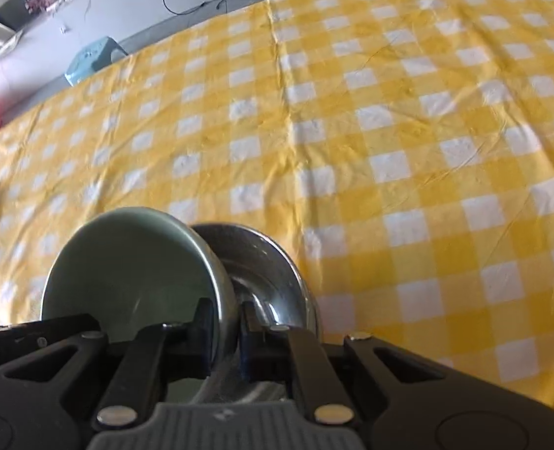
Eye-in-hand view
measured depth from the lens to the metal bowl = 0.163 m
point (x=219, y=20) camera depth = 0.464 m
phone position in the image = can't see any phone
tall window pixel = not in view
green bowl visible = yes
